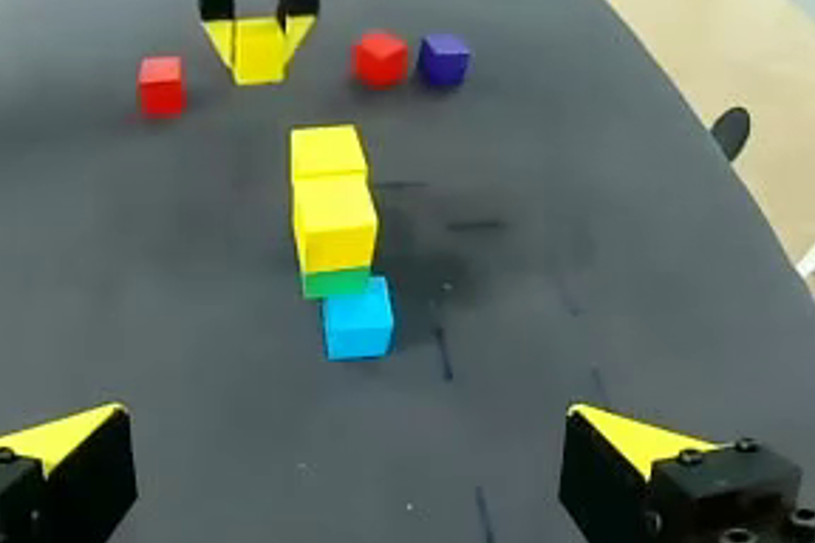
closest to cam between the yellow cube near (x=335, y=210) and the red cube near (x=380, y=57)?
The yellow cube
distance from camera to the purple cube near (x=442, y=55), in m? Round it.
0.45 m
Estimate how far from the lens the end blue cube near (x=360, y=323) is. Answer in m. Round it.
0.28 m
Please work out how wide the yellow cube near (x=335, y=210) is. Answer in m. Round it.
0.03 m
